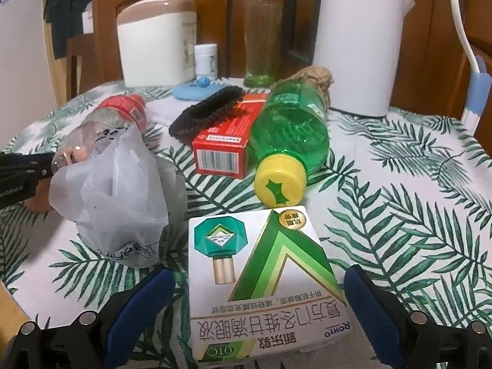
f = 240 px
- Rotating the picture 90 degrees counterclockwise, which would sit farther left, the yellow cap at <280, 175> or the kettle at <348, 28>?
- The kettle
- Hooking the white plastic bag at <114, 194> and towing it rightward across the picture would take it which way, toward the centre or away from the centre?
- Toward the centre
